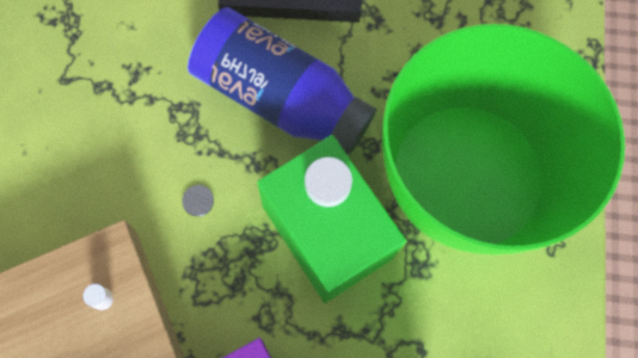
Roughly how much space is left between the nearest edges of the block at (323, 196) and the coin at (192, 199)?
2.8 centimetres.
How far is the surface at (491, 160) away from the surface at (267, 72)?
13.9 centimetres.
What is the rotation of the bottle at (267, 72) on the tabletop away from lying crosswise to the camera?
32°.
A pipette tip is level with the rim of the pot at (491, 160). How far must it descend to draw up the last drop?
8.0 centimetres.
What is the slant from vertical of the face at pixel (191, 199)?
90°.
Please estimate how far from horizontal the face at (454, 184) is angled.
0°.
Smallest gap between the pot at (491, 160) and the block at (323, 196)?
0.9 centimetres.
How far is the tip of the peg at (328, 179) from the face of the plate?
0.8 centimetres.
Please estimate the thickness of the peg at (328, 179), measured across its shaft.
2.2 centimetres.
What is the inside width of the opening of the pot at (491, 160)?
10.8 centimetres.
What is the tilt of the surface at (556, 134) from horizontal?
78°.
